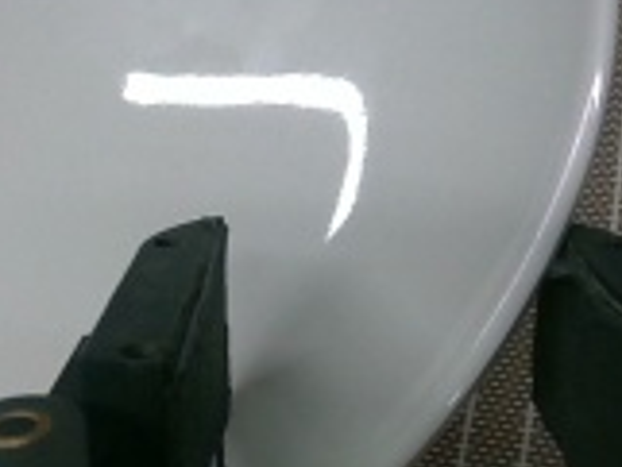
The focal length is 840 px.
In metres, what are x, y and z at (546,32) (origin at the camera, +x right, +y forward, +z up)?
(0.026, 0.094, 0.023)

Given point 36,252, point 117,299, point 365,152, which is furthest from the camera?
point 36,252

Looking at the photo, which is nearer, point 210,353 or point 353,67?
point 210,353

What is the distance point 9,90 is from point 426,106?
8.8 cm

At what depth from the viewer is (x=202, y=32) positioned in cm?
14.2

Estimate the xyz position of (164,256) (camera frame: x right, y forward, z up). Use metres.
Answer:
(-0.015, 0.088, -0.002)

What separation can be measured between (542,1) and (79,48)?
3.59 inches

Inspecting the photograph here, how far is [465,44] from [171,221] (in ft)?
0.161

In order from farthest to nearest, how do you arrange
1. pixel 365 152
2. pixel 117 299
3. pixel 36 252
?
pixel 36 252 > pixel 365 152 > pixel 117 299

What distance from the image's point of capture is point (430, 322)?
0.295 feet

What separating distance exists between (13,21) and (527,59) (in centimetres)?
11.0

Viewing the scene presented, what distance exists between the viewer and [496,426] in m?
0.183

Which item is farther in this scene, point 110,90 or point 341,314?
point 110,90

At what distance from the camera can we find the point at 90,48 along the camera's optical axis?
15.3 cm

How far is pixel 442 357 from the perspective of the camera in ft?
0.285

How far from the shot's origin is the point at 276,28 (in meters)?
0.133

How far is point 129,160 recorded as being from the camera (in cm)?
13.4

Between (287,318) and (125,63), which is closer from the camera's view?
(287,318)

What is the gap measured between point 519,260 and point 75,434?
46 mm

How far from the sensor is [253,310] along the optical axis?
0.104m

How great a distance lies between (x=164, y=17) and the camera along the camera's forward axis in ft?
0.491

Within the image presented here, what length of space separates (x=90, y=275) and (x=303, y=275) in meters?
0.037

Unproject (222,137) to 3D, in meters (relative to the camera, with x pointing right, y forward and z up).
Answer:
(-0.014, 0.128, 0.015)
